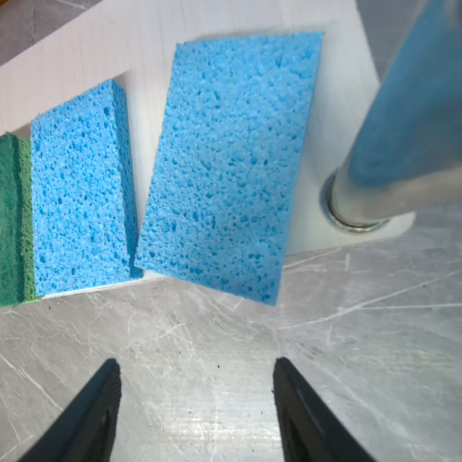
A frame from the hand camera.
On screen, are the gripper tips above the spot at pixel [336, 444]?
Yes.
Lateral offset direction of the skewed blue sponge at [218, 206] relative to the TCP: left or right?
Relative to the end effector, the skewed blue sponge at [218, 206] falls on the right.
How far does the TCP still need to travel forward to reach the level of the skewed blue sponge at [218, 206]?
In the pointing direction, the distance still to close between the jaws and the skewed blue sponge at [218, 206] is 0.063 meters.
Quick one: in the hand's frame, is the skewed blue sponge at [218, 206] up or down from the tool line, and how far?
The gripper's vertical error to the skewed blue sponge at [218, 206], expressed in its own frame, is 0.036 meters up.
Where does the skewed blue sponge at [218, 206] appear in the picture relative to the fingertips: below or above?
The skewed blue sponge at [218, 206] appears above the fingertips in the picture.
